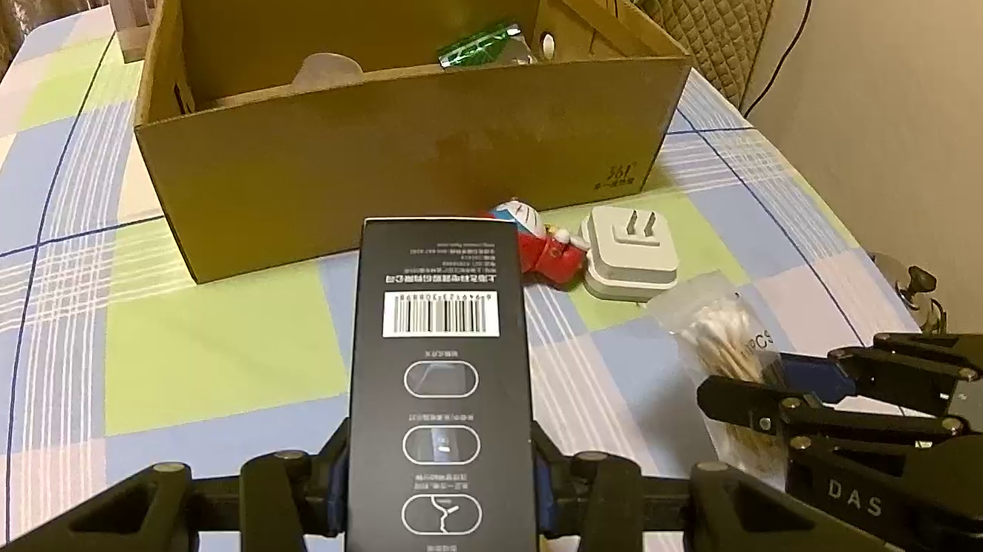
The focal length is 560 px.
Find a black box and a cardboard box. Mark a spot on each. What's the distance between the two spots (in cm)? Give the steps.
Black box: at (439, 481), depth ≈ 11.4 cm
Cardboard box: at (266, 173), depth ≈ 28.1 cm
Difference in the image plane ≈ 14.1 cm
Depth difference = 28.1 − 11.4 = 16.7 cm
Total distance = √(difference in the image plane² + depth difference²) = √(14.1² + 16.7²) = 21.9 cm
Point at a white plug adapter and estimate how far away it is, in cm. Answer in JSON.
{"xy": [633, 260], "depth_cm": 33.3}
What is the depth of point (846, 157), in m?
0.792
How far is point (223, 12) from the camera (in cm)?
37.9
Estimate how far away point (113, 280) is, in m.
0.328
